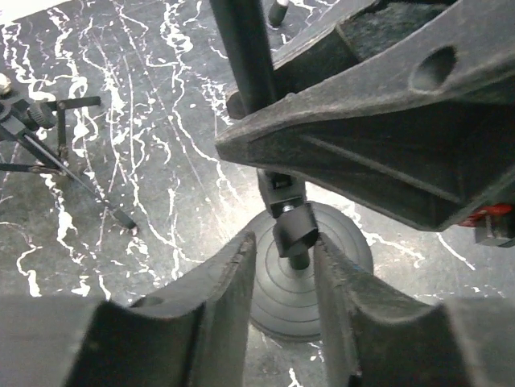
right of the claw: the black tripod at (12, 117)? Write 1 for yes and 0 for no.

0

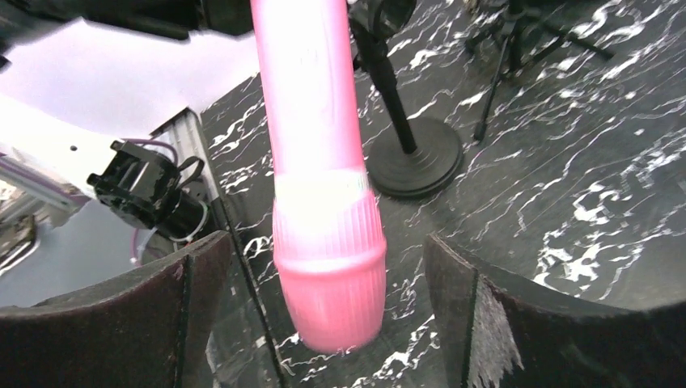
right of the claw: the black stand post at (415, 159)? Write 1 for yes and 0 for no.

1

